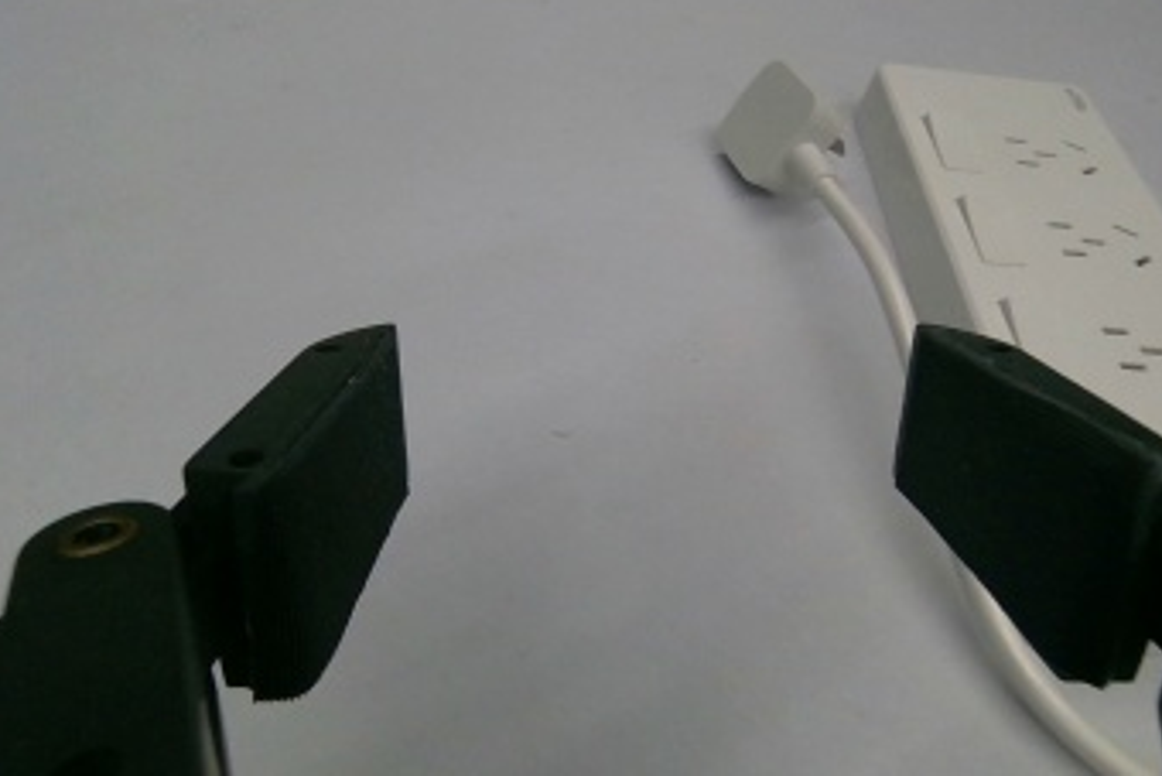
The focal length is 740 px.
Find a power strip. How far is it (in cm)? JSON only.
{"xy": [1044, 261], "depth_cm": 22.5}
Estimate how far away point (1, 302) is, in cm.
20.1
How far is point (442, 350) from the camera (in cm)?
21.0
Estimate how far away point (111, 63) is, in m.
0.264
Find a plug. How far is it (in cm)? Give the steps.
Location: (777, 135)
Endpoints: (745, 178), (818, 97)
Apparent size = sqrt((818 - 745)**2 + (178 - 97)**2) = 109 px
True size ~ 3.5 cm
Distance = focal length * true size / apparent size = 740 * 3.5 / 109 = 23.8 cm
